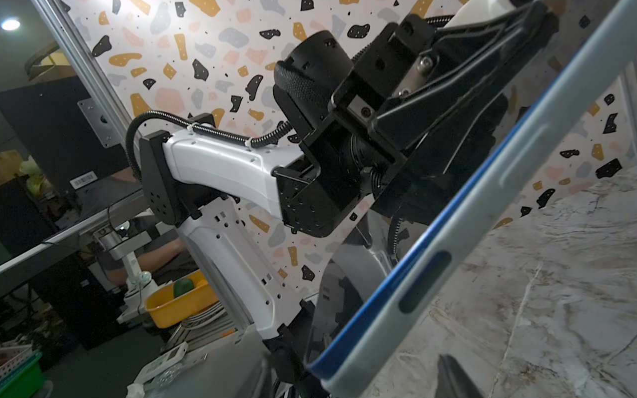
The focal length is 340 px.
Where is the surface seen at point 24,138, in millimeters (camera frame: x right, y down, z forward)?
(-616, -125, 785)

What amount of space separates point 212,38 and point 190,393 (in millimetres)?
698

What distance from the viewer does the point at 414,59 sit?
0.176m

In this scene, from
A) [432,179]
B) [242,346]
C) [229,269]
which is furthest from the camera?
[242,346]

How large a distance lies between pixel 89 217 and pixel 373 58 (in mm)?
881

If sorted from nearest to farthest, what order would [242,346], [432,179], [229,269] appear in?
1. [432,179]
2. [229,269]
3. [242,346]

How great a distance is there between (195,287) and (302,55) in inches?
37.36

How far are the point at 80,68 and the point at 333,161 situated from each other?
0.718 metres

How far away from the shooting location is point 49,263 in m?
0.856

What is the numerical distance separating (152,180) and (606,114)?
34.59 inches

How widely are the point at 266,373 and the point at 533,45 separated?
0.128 meters

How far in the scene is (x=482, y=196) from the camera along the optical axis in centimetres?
8.1

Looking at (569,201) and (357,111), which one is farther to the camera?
(569,201)

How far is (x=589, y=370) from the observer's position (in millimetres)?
371

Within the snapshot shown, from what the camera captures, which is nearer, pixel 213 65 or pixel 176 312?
pixel 213 65

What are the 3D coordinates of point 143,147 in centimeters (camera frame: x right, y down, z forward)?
(-19.6, -5.7, 40.7)

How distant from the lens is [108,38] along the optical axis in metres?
0.742

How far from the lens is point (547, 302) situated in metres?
0.474

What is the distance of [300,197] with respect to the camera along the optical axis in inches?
11.91

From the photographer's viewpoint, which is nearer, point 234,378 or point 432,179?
point 432,179

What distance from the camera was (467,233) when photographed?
0.085m

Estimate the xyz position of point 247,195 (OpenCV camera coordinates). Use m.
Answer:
(-0.071, -0.005, 0.358)

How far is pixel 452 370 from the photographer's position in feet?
0.277
